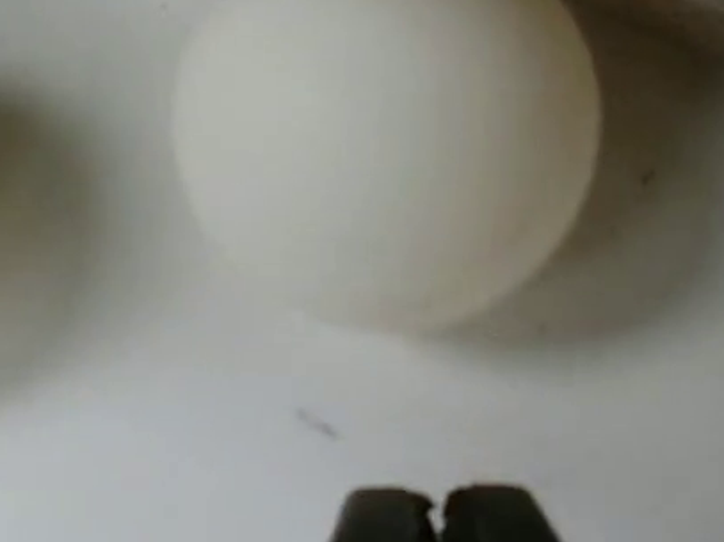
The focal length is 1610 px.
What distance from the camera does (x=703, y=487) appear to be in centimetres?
16.1

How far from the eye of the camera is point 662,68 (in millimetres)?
172

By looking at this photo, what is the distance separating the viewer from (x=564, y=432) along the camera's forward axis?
16.4 cm

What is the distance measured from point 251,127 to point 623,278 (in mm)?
47

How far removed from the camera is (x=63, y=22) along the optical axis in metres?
0.18

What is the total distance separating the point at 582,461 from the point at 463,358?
16 mm

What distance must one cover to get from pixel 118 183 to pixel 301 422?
0.03 m

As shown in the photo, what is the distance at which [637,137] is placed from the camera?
171 mm

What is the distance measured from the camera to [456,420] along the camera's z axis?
16.5cm

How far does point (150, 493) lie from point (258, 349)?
18mm

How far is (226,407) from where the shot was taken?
0.17 meters

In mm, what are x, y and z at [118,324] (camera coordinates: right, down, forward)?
(-26, 6, 171)

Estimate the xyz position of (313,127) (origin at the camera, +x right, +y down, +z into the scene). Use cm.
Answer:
(-0.4, -1.2, 13.8)

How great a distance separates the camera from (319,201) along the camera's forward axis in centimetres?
13.8

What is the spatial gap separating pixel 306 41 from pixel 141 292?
0.04 m

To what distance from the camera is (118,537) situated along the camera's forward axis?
16.6 centimetres

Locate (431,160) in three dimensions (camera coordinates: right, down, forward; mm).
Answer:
(6, -9, 136)

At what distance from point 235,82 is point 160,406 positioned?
4.1 cm
